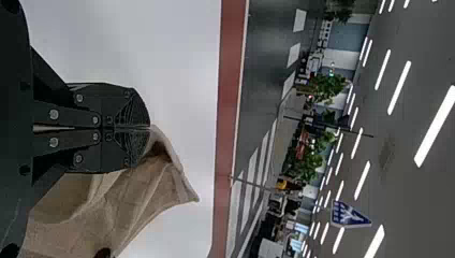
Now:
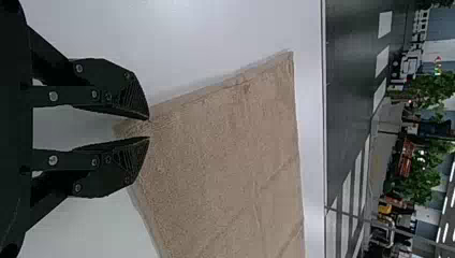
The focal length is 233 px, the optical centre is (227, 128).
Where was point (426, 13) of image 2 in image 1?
[329, 24]
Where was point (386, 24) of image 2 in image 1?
[301, 21]
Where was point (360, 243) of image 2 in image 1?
[258, 214]
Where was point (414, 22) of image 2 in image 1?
[321, 29]
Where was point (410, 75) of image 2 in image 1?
[312, 72]
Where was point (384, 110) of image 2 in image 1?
[290, 99]
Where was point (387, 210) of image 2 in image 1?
[283, 186]
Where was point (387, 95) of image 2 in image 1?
[294, 86]
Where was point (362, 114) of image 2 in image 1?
[272, 98]
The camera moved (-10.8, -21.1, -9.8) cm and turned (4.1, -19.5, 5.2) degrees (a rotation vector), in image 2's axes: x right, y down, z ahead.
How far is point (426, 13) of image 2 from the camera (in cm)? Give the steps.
Match in image 1: (329, 24)
Lens distortion: small
With the camera's turn undone = (329, 24) rotated by (-4.1, 19.5, -5.2) degrees = (426, 7)
Shift in y = 7 - 13 = -6 px, too small to triangulate
Depth ≈ 1057.5 cm
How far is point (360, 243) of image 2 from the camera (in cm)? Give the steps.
Match in image 1: (258, 214)
Lens distortion: small
With the camera's turn undone = (258, 214) rotated by (-4.1, 19.5, -5.2) degrees = (359, 238)
Shift in y = 238 - 243 = -5 px, too small to triangulate
Depth ≈ 674.0 cm
